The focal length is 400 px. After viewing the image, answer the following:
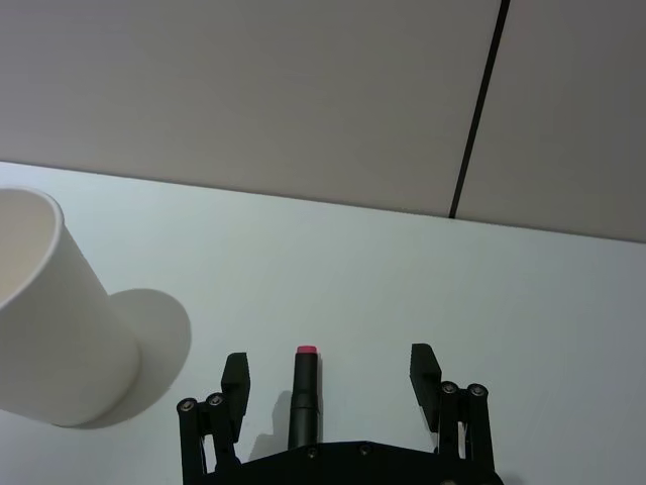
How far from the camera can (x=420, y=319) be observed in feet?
0.868

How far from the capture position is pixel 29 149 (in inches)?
15.76

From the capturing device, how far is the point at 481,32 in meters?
0.202

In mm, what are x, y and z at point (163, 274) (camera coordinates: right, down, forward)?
(-128, 25, 320)

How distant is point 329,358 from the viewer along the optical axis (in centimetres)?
25.5

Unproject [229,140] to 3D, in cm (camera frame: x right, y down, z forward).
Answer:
(-7.3, -8.0, 31.4)

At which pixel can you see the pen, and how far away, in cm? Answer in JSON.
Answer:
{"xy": [302, 404], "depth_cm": 22.3}

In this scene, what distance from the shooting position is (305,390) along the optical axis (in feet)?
0.748

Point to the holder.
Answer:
(45,322)

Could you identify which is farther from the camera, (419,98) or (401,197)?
(401,197)

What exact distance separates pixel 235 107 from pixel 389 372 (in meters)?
0.209

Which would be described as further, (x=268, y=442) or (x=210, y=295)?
(x=210, y=295)

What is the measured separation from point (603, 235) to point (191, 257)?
1.022ft

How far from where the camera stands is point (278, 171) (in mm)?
326

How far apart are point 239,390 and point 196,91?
8.70 inches

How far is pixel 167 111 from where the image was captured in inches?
12.13

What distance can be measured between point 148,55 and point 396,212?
215mm

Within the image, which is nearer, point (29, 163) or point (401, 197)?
point (401, 197)

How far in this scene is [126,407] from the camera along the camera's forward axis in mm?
246
